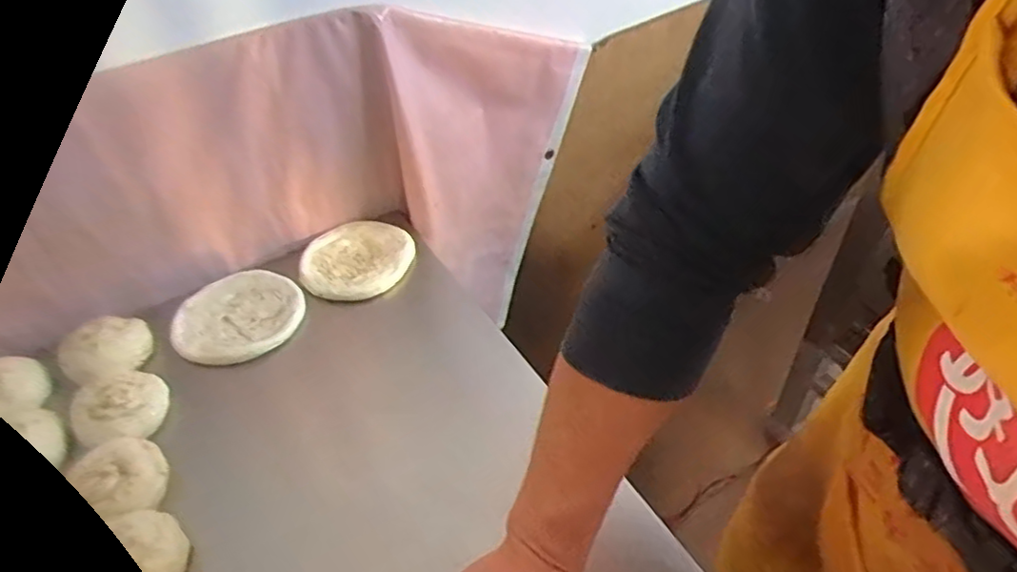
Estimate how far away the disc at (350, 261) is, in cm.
74.1
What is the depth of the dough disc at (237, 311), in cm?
68.7
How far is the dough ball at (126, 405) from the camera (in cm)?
58.3
